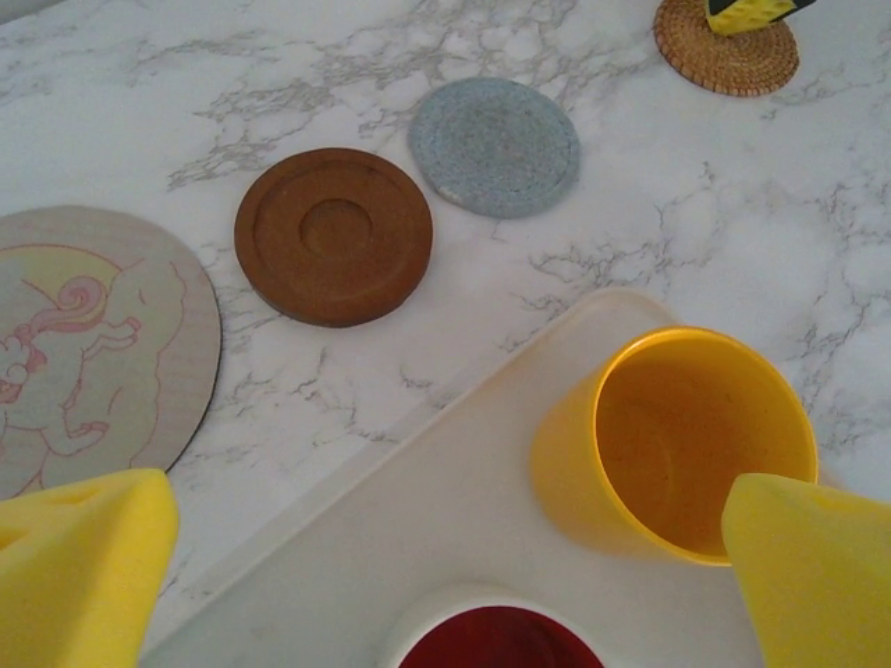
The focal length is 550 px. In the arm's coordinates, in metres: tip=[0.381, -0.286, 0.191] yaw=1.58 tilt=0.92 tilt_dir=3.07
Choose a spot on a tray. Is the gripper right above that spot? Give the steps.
Tray: pixel (447, 514)
Going straight down, the gripper lands at: (412, 537)
Error right in the image ≈ 0.016 m
Error up in the image ≈ 0.010 m
Image right, in the arm's axes = (cos(yaw), sin(yaw)) = (cos(1.58), sin(1.58)) = (-0.009, 1.000)
Image up, in the arm's axes = (-sin(yaw), cos(yaw)) = (-1.000, -0.009)
Move = error right · image right + error up · image up = 0.016 · (-0.009, 1.000) + 0.010 · (-1.000, -0.009) = (-0.010, 0.016) m
Target = tip + move = (0.381, -0.286) + (-0.010, 0.016) = (0.371, -0.270) m
Length of the move = √((-0.010)² + 0.016²) = 0.019 m
Lined up (within 0.02 m)? 0.019 < 0.02, so yes
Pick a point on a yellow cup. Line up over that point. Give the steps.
Yellow cup: pixel (638, 455)
Going straight down, the gripper lands at: (412, 537)
Error right in the image ≈ 0.110 m
Error up in the image ≈ 0.039 m
Image right, in the arm's axes = (cos(yaw), sin(yaw)) = (cos(1.58), sin(1.58)) = (-0.009, 1.000)
Image up, in the arm's axes = (-sin(yaw), cos(yaw)) = (-1.000, -0.009)
Move = error right · image right + error up · image up = 0.110 · (-0.009, 1.000) + 0.039 · (-1.000, -0.009) = (-0.040, 0.110) m
Target = tip + move = (0.381, -0.286) + (-0.040, 0.110) = (0.341, -0.176) m
Length of the move = √((-0.040)² + 0.110²) = 0.117 m
Lined up to begin with (within 0.02 m)? 0.117 ≥ 0.02, so no
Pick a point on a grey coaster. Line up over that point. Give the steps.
Grey coaster: pixel (493, 145)
Going straight down, the gripper lands at: (412, 537)
Error right in the image ≈ 0.042 m
Error up in the image ≈ 0.229 m
Image right, in the arm's axes = (cos(yaw), sin(yaw)) = (cos(1.58), sin(1.58)) = (-0.009, 1.000)
Image up, in the arm's axes = (-sin(yaw), cos(yaw)) = (-1.000, -0.009)
Move = error right · image right + error up · image up = 0.042 · (-0.009, 1.000) + 0.229 · (-1.000, -0.009) = (-0.229, 0.040) m
Target = tip + move = (0.381, -0.286) + (-0.229, 0.040) = (0.152, -0.246) m
Length of the move = √((-0.229)² + 0.040²) = 0.232 m
Lined up to begin with (within 0.02 m)? 0.232 ≥ 0.02, so no
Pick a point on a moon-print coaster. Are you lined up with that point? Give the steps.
Moon-print coaster: pixel (109, 320)
Going straight down, the gripper lands at: (412, 537)
Error right in the image ≈ -0.161 m
Error up in the image ≈ 0.101 m
Image right, in the arm's axes = (cos(yaw), sin(yaw)) = (cos(1.58), sin(1.58)) = (-0.009, 1.000)
Image up, in the arm's axes = (-sin(yaw), cos(yaw)) = (-1.000, -0.009)
Move = error right · image right + error up · image up = -0.161 · (-0.009, 1.000) + 0.101 · (-1.000, -0.009) = (-0.100, -0.162) m
Target = tip + move = (0.381, -0.286) + (-0.100, -0.162) = (0.281, -0.448) m
Length of the move = √((-0.100)² + (-0.162)²) = 0.190 m
Lined up (within 0.02 m)? 0.190 ≥ 0.02, so no
